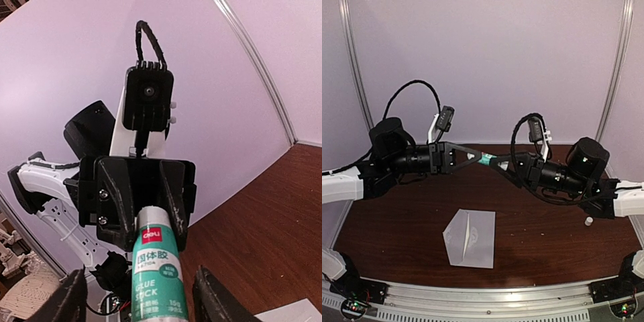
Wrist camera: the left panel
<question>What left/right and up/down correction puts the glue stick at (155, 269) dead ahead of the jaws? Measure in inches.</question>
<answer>0.2 inches right; 0.4 inches up</answer>
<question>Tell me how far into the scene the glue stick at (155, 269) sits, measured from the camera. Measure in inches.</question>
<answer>3.4 inches</answer>
